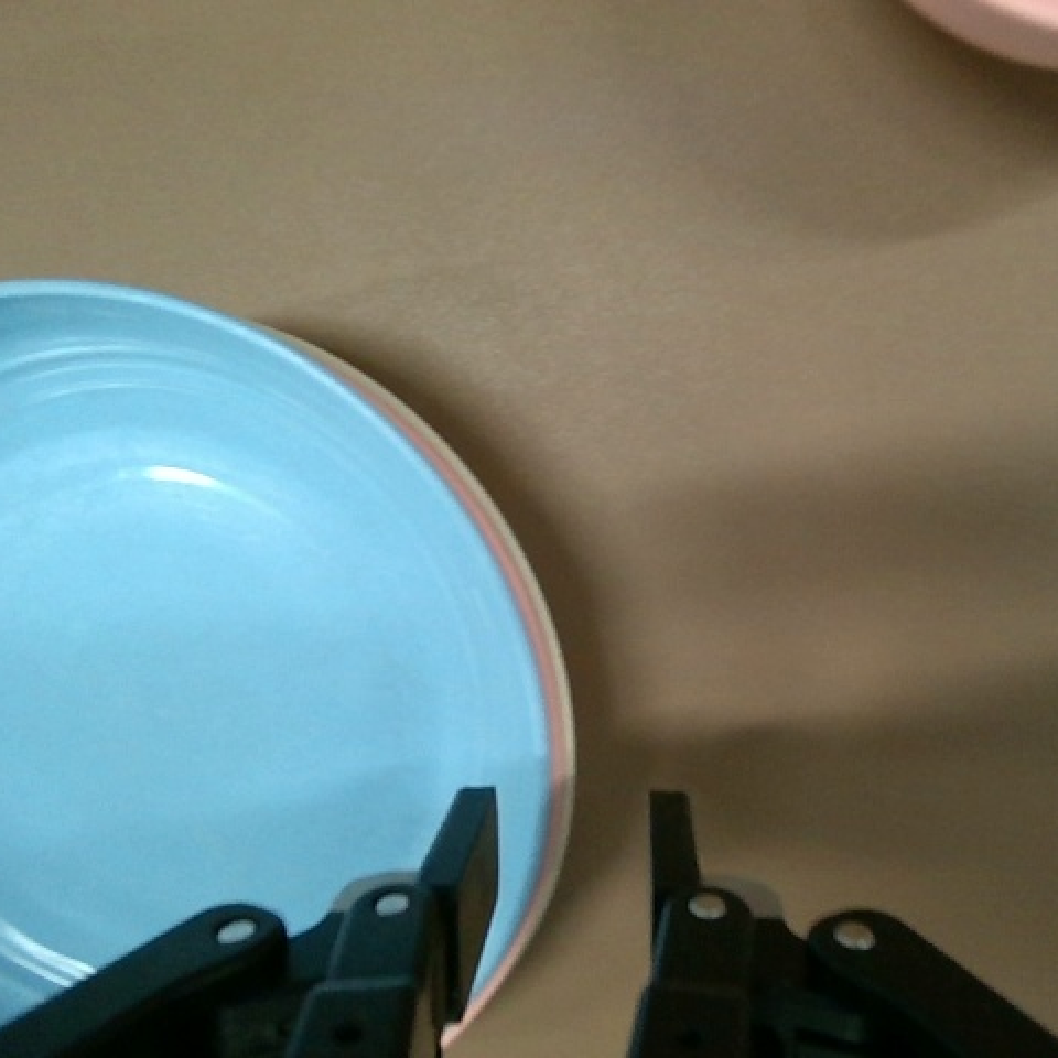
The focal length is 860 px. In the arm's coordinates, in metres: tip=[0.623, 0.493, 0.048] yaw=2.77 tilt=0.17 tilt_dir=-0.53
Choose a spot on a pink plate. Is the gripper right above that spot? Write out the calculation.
Pink plate: pixel (556, 730)
Where the gripper would land: (620, 753)
Gap right in the image: about -0.009 m
Gap up in the image: about 0.015 m
Image right, in the arm's axes = (cos(yaw), sin(yaw)) = (cos(2.77), sin(2.77)) = (-0.932, 0.363)
Image up, in the arm's axes = (-sin(yaw), cos(yaw)) = (-0.363, -0.932)
Move = gap right * image right + gap up * image up = -0.009 * (-0.932, 0.363) + 0.015 * (-0.363, -0.932) = (0.003, -0.017) m
Target = tip + move = (0.623, 0.493) + (0.003, -0.017) = (0.626, 0.476) m
Distance to move = sqrt(0.003^2 + (-0.017)^2) = 0.017 m
Lined up (within 0.02 m)? 0.017 < 0.02, so yes
